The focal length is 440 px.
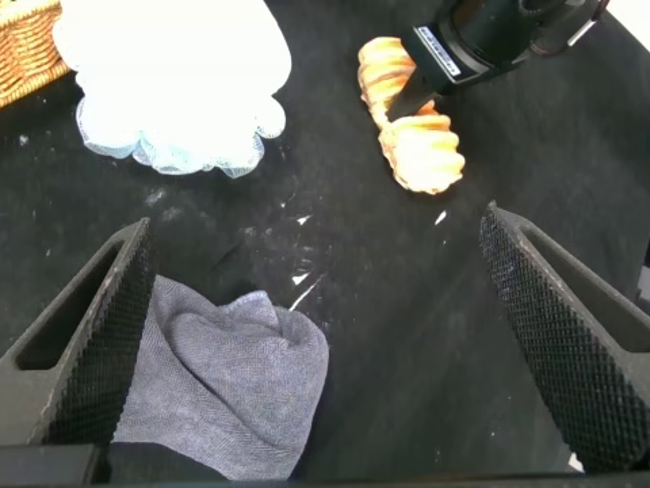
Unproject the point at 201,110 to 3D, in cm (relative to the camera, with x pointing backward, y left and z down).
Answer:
(-25.0, 7.3, -7.8)

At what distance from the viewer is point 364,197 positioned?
359 millimetres

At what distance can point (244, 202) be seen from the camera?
31.1 centimetres

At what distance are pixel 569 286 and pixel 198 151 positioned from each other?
22.2cm

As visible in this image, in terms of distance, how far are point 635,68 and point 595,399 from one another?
70.6cm

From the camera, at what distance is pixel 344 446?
0.915ft

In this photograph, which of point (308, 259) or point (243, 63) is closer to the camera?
point (243, 63)

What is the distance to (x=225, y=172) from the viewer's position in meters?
0.312

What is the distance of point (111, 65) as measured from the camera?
0.759 feet

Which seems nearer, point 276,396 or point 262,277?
point 276,396

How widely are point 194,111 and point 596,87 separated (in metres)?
0.530

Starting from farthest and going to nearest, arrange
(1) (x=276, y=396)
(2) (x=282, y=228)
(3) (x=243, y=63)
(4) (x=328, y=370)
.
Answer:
(2) (x=282, y=228), (4) (x=328, y=370), (3) (x=243, y=63), (1) (x=276, y=396)

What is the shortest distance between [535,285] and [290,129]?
11.06 inches

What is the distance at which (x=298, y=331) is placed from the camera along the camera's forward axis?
0.265 m

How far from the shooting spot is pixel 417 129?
366 millimetres

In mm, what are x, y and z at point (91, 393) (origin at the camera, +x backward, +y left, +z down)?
(-73, 41, 27)

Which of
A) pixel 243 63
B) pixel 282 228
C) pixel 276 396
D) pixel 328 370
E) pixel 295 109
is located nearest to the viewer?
pixel 276 396

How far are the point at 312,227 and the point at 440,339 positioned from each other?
0.130m

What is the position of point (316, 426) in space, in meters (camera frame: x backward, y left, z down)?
(-0.276, 0.006, 0.115)

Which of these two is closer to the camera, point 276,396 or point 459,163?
point 276,396

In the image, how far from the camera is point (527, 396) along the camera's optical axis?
361 millimetres

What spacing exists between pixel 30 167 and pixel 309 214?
7.45 inches

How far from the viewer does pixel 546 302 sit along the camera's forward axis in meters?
0.097
